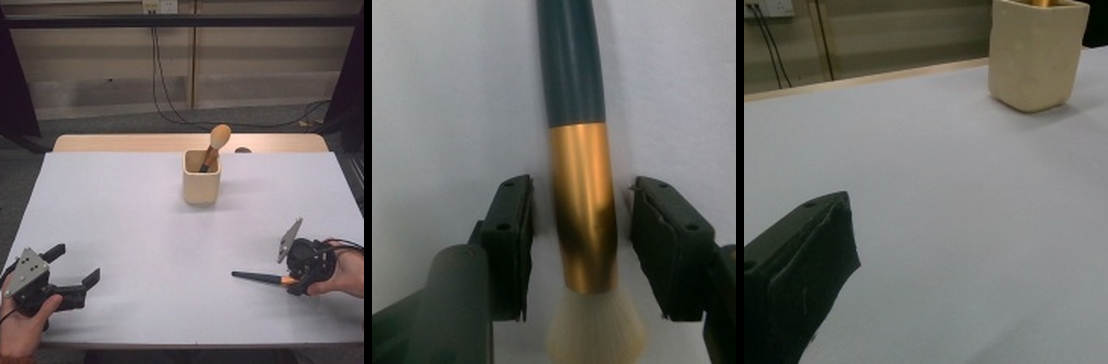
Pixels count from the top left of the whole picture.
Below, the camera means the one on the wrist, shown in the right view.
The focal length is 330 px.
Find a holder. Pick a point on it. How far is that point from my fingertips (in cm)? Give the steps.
Where the fingertips would meet: pixel (1002, 204), depth ≈ 11.4 cm
Holder: pixel (1038, 49), depth ≈ 32.5 cm
Ahead = object depth - fingertip depth = 32.5 - 11.4 = 21.1 cm
Right of the fingertips ≈ 5.4 cm
Down from the fingertips ≈ -13.9 cm
Straight-line distance = √(ahead² + right² + down²) = √(21.1² + 5.4² + (-13.9)²) = 25.8 cm
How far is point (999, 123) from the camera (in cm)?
34.9
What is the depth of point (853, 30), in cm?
138.4
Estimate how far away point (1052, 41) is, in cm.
32.5
